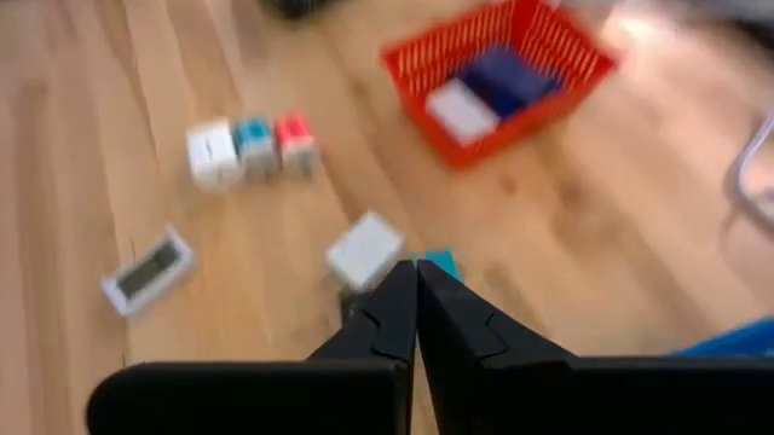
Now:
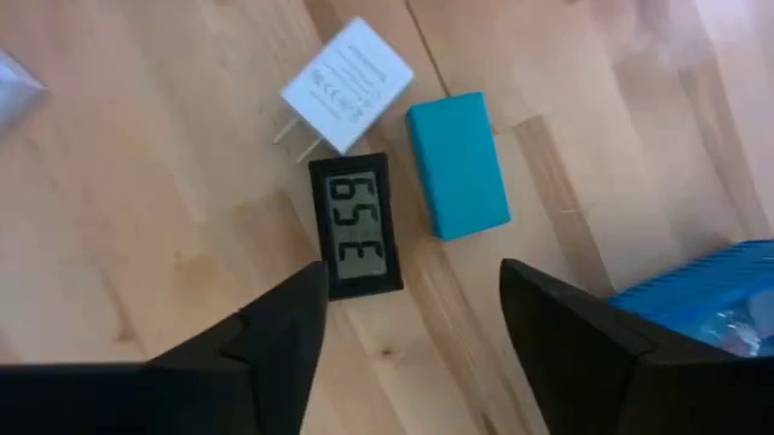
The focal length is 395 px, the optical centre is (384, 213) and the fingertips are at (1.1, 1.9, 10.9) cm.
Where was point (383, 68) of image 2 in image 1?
[382, 239]
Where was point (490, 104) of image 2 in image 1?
[458, 254]
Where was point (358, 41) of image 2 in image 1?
[367, 227]
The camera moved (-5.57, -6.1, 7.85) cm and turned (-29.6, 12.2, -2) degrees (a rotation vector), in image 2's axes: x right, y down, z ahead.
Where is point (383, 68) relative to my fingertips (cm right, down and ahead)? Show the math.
In image 1: (382, 239)
Lens distortion: small
Without the rotation = (382, 239) rotated by (29.6, -12.2, 2) degrees = (292, 17)
Shift in x = 292 − 383 = -91 px
Pixels from centre = 292 − 384 = -92 px
Depth = (focal length × move right − pixels from centre × move ahead) / shift = (395 × (-5.57) − (-92) × 7.85) / (-91) = (-2200.15 − (-722.2)) / (-91) = -1477.95 / (-91) = 16.2 cm
Right of the camera = (x − centre x) × depth / focal length = (383 − 384) × 16.2 / 395 = 0.0 cm
Down from the camera = (y − centre y) × depth / focal length = (68 − 213) × 16.2 / 395 = -5.9 cm
Offset = (right, down, depth) − fingertips = (0.0, -5.9, 16.2) − (1.1, 1.9, 10.9) = (-1.1, -7.8, 5.3) cm
Would the fingertips close on that exact spot? no
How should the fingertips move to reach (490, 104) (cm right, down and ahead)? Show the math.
In image 1: (458, 254)
Lens distortion: small
Without the rotation = (458, 254) rotated by (29.6, -12.2, 2) degrees = (376, 41)
Shift in x = 376 − 490 = -114 px
Pixels from centre = 376 − 384 = -8 px
Depth = (focal length × move right − pixels from centre × move ahead) / shift = (395 × (-5.57) − (-8) × 7.85) / (-114) = (-2200.15 − (-62.8)) / (-114) = -2137.35 / (-114) = 18.7 cm
Right of the camera = (x − centre x) × depth / focal length = (490 − 384) × 18.7 / 395 = 5.0 cm
Down from the camera = (y − centre y) × depth / focal length = (104 − 213) × 18.7 / 395 = -5.2 cm
Offset = (right, down, depth) − fingertips = (5.0, -5.2, 18.7) − (1.1, 1.9, 10.9) = (3.9, -7.1, 7.8) cm
Would the fingertips close on that exact spot? no
